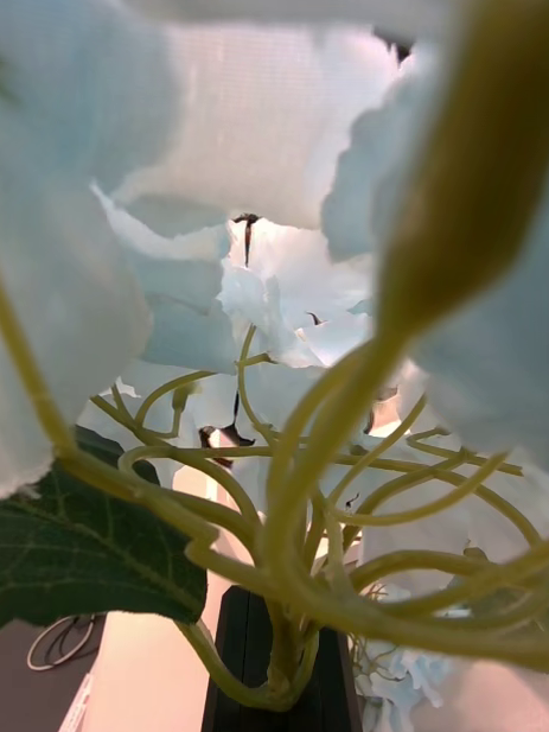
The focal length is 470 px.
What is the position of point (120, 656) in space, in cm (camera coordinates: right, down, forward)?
(-18.4, 34.8, 55.0)

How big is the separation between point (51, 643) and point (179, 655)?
1468mm

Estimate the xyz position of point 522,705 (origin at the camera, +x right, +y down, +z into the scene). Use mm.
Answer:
(197, 269, 367)

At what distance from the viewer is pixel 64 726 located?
133.1 centimetres

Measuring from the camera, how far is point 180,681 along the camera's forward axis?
0.492m

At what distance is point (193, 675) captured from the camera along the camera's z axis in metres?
0.493

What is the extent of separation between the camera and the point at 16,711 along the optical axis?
57.05 inches

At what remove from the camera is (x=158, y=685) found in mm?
499

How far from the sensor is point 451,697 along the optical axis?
1.276ft

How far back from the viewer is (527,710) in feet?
1.193

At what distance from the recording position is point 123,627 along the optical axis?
1.934 feet

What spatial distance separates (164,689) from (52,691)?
1328 millimetres

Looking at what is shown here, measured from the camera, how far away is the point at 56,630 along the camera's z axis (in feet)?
5.525

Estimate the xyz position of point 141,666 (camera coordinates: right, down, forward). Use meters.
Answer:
(-0.152, 0.345, 0.528)
